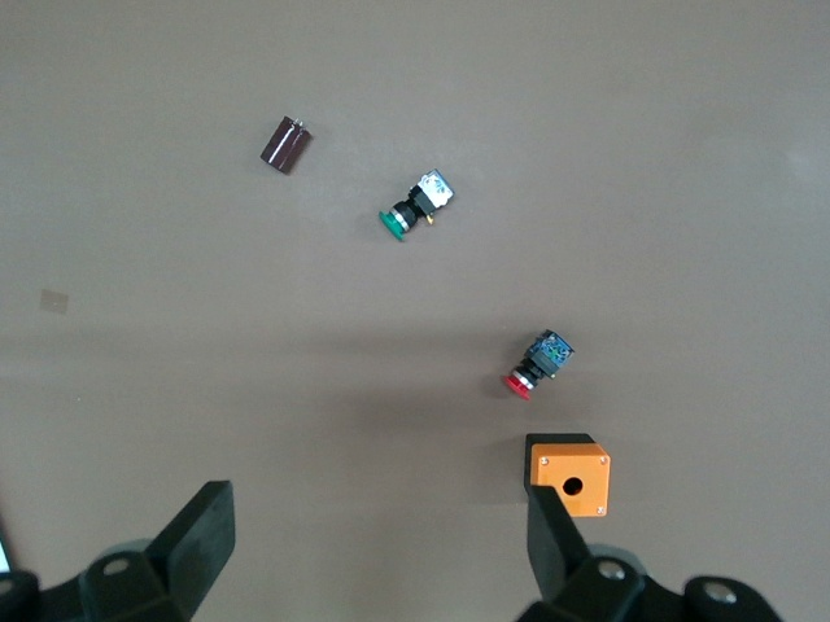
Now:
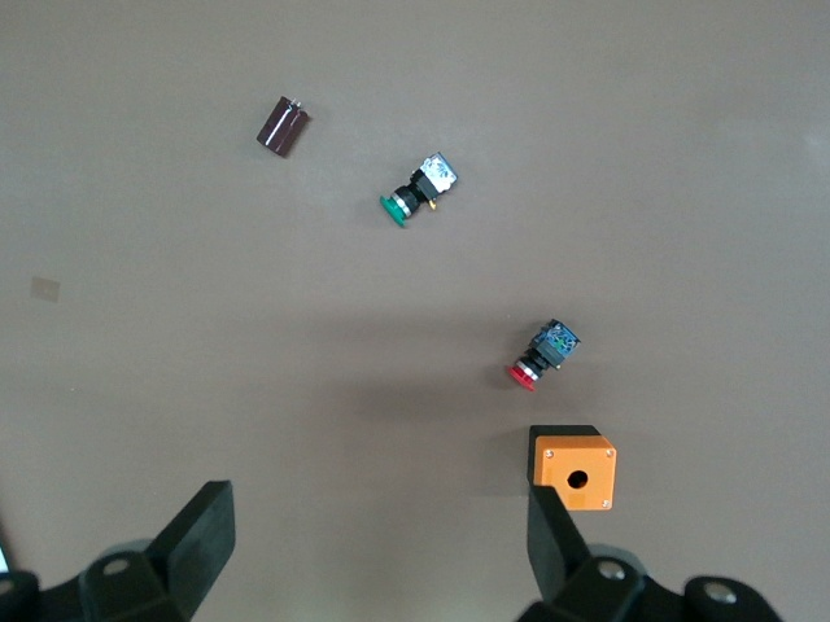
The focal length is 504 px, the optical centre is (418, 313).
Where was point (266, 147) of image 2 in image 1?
[269, 164]
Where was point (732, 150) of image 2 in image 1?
[718, 166]
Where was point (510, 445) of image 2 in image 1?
[506, 452]
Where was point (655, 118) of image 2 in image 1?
[644, 136]
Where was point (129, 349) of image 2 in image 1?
[134, 360]
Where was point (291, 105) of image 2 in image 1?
[293, 124]
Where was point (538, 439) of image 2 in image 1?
[534, 447]
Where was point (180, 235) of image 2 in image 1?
[186, 249]
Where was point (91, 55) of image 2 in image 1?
[102, 77]
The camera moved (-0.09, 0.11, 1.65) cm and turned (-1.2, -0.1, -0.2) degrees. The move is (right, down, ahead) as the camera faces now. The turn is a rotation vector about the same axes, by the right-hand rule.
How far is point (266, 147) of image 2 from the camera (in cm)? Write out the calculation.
Same point in image 1: (269, 164)
Lens distortion: small
Without the rotation = (269, 164) rotated by (1.2, 0.1, 0.2) degrees = (270, 152)
Disparity in y = 152 - 147 = 5 px, too small to triangulate
Estimated depth ≈ 50.2 cm
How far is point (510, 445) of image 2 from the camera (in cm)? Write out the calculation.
Same point in image 1: (506, 452)
Lens distortion: small
Without the rotation = (506, 452) rotated by (1.2, 0.1, 0.2) degrees = (506, 441)
Disparity in x = 506 - 510 = -4 px, too small to triangulate
Estimated depth ≈ 58.5 cm
